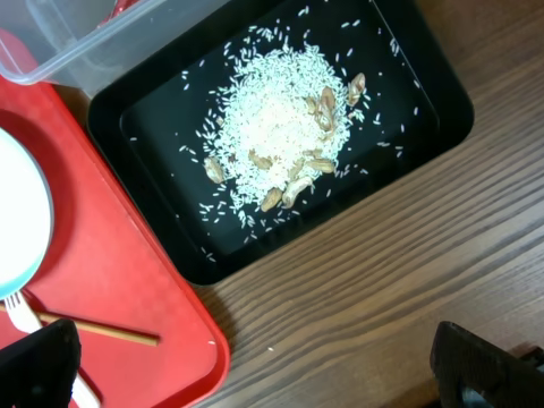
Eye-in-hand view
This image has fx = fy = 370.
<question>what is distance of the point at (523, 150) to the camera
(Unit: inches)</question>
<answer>12.9 inches</answer>
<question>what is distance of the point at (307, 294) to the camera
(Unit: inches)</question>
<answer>13.9 inches</answer>
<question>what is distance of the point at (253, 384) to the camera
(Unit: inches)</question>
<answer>14.4 inches</answer>
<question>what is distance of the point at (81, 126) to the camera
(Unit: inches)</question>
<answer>13.2 inches</answer>
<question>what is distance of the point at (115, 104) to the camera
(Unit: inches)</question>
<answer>12.5 inches</answer>
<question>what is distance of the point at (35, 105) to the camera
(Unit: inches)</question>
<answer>13.3 inches</answer>
